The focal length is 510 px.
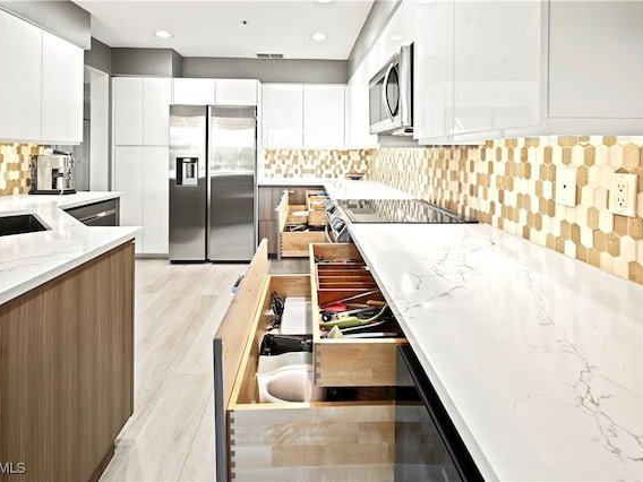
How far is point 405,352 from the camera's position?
1.11 metres

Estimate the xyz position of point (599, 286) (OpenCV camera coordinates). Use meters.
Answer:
(0.65, 0.11, 1.22)

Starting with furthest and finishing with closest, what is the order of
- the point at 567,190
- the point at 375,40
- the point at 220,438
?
the point at 375,40 > the point at 567,190 > the point at 220,438

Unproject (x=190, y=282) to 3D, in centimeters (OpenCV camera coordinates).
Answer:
(-129, 41, 504)

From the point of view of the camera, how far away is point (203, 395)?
259 centimetres

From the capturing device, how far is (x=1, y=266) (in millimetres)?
1417

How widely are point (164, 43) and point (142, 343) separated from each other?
12.5ft

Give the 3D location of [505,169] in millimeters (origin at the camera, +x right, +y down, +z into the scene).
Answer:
(712, -278, 2006)

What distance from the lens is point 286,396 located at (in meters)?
1.43

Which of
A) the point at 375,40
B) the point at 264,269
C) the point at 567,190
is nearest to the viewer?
the point at 567,190

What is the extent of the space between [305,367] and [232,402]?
36 cm

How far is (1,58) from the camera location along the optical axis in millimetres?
3150

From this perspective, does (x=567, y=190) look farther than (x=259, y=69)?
No

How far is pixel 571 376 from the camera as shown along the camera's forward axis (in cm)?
74

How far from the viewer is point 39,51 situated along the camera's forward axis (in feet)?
11.8

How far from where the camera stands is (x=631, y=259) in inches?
48.6

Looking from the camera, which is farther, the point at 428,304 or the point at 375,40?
the point at 375,40

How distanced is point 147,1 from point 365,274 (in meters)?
3.52

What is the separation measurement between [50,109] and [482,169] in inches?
125

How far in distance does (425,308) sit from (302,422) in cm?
38

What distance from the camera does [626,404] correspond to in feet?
2.16

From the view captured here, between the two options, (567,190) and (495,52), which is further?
(567,190)

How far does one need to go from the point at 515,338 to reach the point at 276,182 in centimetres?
560
